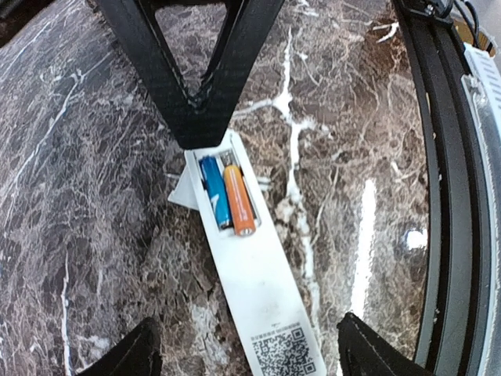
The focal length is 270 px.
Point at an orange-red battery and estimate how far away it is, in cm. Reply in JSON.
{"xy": [240, 209], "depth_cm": 13.8}
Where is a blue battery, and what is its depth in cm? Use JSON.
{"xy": [213, 178], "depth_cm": 15.2}
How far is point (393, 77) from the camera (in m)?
0.19
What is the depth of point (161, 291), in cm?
15.0
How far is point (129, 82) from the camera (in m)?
0.22
